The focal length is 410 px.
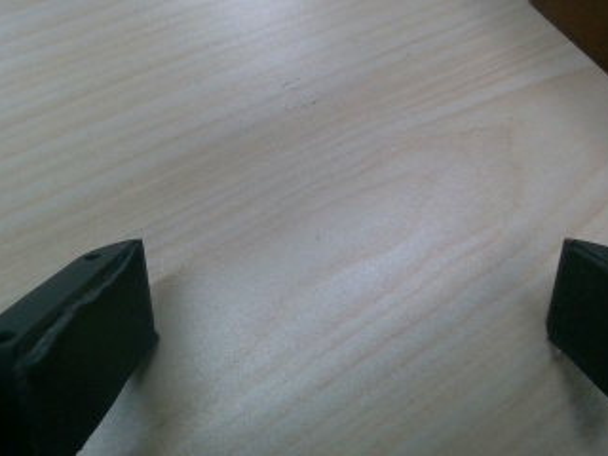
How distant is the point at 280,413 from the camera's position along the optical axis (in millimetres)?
93

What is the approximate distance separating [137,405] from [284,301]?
0.040 m

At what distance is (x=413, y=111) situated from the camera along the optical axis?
0.126 m

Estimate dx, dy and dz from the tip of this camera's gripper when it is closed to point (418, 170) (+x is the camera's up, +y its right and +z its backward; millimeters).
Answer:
(24, 22, -4)

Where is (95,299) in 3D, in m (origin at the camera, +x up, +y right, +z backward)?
(-0.012, -0.035, -0.069)

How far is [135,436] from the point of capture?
91 mm

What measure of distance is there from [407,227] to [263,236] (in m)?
0.039

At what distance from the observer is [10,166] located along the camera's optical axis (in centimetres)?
12.0

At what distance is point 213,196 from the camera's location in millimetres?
117

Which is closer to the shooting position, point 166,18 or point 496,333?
point 496,333

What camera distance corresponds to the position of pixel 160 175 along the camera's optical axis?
12.0 cm

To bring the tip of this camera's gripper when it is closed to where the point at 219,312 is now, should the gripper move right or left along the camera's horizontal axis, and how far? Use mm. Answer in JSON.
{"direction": "left", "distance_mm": 32}

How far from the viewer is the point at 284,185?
0.116 meters

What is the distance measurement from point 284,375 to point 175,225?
0.050 metres

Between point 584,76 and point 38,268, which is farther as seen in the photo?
point 584,76

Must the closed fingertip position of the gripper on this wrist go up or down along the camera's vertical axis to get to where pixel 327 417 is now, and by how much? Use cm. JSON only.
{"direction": "down", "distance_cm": 3.5}

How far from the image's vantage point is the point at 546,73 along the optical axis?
0.435 ft

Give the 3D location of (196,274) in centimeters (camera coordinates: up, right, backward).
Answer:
(-1.2, -2.8, -10.8)

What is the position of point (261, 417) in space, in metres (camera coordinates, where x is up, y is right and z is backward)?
(-0.043, -0.010, -0.093)

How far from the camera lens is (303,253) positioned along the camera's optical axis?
10.7 centimetres

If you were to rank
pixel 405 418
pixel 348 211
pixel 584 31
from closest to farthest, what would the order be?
pixel 405 418 < pixel 348 211 < pixel 584 31

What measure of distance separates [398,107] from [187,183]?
6.8 cm

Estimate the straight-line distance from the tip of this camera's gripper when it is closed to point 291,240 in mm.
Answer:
15

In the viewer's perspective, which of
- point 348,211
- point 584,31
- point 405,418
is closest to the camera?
point 405,418

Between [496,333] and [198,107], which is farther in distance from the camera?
[198,107]

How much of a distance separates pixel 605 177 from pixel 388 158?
0.061m

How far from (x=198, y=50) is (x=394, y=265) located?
0.096 metres
